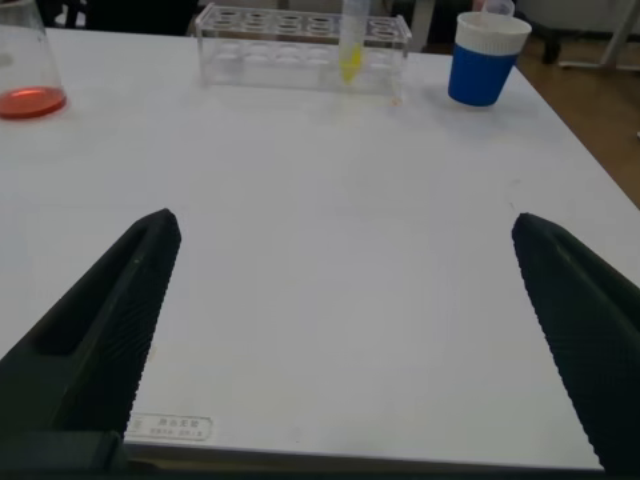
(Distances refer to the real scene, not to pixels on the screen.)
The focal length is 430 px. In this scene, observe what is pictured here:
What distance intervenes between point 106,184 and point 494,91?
421mm

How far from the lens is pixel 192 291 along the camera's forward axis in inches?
11.19

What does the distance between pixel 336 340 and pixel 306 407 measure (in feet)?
0.15

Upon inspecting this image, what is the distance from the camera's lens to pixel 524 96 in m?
0.55

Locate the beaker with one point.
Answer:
(11,60)

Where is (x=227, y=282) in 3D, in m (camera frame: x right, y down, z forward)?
(-0.063, 0.029, 0.292)

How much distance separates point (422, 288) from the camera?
300 millimetres

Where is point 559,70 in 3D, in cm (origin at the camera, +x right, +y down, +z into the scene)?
(147.1, -104.4, 266.9)

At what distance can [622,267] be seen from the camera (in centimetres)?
33.1

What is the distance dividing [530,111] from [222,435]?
1.613 feet

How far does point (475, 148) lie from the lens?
0.45 m

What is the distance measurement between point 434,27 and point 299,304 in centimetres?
310.2

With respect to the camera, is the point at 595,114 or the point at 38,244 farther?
the point at 595,114

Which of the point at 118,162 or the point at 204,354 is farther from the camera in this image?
the point at 118,162

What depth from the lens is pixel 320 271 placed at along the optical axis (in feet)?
1.00

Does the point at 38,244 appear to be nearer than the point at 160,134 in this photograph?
Yes

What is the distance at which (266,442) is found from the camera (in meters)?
0.21

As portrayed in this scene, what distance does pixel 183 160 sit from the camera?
397mm
